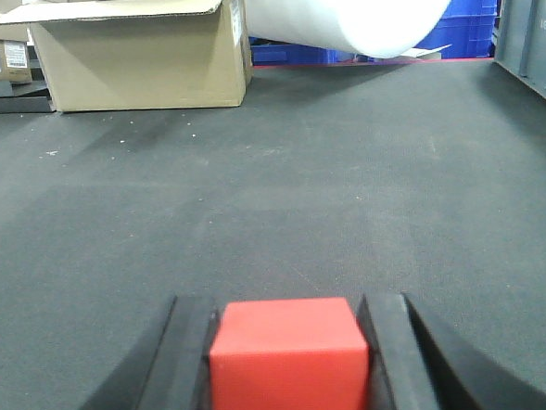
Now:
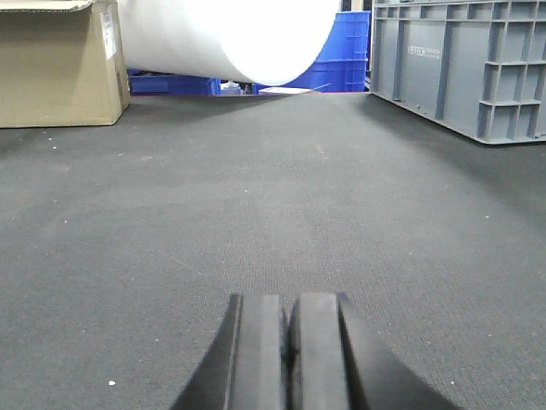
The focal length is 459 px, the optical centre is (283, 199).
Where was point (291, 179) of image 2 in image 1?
[401, 184]
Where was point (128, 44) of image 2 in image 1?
[251, 19]
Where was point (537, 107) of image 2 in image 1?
out of view
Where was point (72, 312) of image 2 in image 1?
hidden
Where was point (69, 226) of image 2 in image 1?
[214, 228]
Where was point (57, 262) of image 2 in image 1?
[208, 264]
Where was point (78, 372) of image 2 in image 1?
hidden
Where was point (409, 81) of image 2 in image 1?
[539, 58]
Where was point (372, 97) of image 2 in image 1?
[495, 69]
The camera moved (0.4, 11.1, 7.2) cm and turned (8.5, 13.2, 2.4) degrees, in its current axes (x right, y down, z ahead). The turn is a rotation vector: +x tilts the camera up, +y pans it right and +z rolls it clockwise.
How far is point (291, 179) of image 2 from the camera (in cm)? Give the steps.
Match in image 1: (401, 184)
Lens distortion: small
With the camera's turn undone = (401, 184) rotated by (-8.5, -13.2, -2.4) degrees = (294, 249)
Parallax in y = 249 − 179 = 70 px
Pixels from centre = 249 − 199 = 50 px
Depth = (focal length × move down − pixels from centre × move ahead) ÷ parallax = (459 × 11.1 − 50 × 7.2) ÷ 70 = (5094.9 − 360) ÷ 70 = 4734.9 ÷ 70 = 67.6 cm
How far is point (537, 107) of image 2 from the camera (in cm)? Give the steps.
Match in image 1: out of view, so can't triangulate
Depth by eye ≈ 77.7 cm
